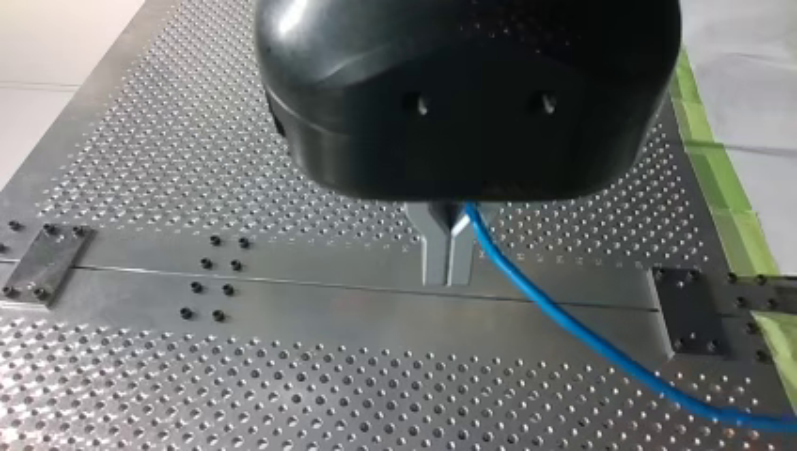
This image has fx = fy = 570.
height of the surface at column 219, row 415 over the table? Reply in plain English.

Relative to the table, the height of the surface at column 219, row 415 is 0.0 centimetres.

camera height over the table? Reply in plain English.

The lens's height over the table is 45.2 centimetres.

